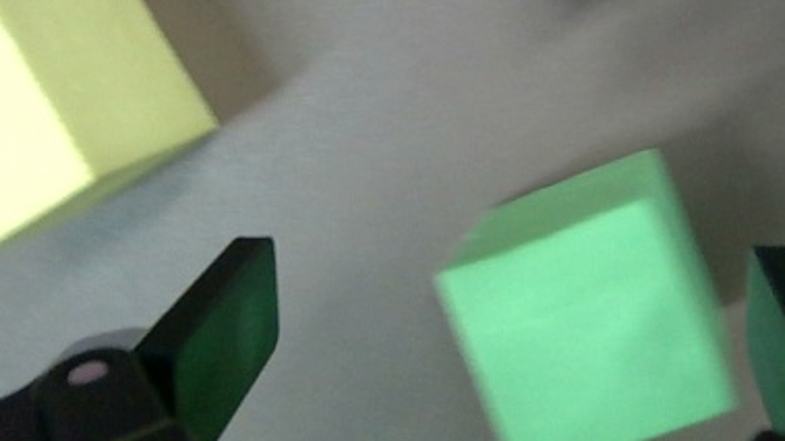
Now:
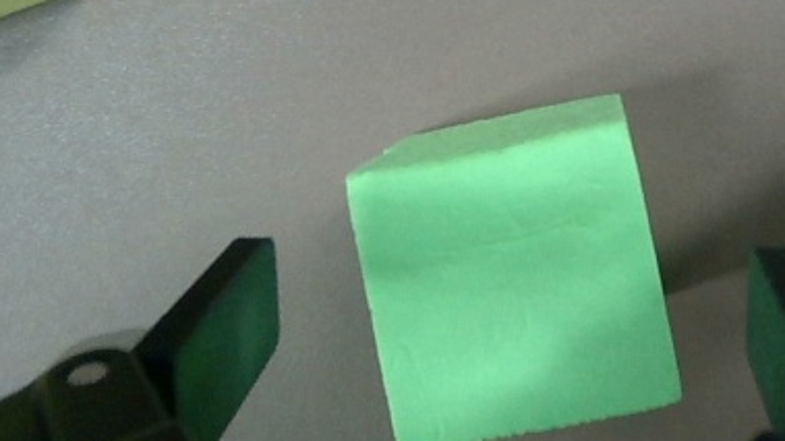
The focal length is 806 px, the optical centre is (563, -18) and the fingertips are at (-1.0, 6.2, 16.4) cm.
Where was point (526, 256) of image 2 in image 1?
[590, 309]
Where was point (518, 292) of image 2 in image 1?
[590, 334]
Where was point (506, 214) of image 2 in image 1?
[569, 279]
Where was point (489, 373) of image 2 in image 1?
[577, 404]
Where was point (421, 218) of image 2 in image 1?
[508, 286]
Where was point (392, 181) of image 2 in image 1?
[480, 260]
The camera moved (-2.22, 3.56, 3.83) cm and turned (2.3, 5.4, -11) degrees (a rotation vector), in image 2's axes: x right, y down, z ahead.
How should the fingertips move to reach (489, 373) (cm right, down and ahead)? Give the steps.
Match in image 1: (577, 404)
Lens distortion: small
With the camera's turn undone = (577, 404) rotated by (-2.3, -5.4, 11) degrees = (414, 437)
Disparity in x = 414 − 489 = -75 px
Pixels from centre = 414 − 563 = -149 px
Depth = (focal length × move right − pixels from centre × move ahead) / disparity = (806 × (-2.22) − (-149) × 3.83) / (-75) = (-1789.32 − (-570.67)) / (-75) = -1218.65 / (-75) = 16.2 cm
Right of the camera = (x − centre x) × depth / focal length = (489 − 563) × 16.2 / 806 = -1.5 cm
Down from the camera = (y − centre y) × depth / focal length = (373 − (-18)) × 16.2 / 806 = 7.9 cm
From the fingertips = (right, down, depth) − fingertips = (-1.5, 7.9, 16.2) − (-1.0, 6.2, 16.4) = (-0.5, 1.7, -0.2) cm
Between the fingers? maybe
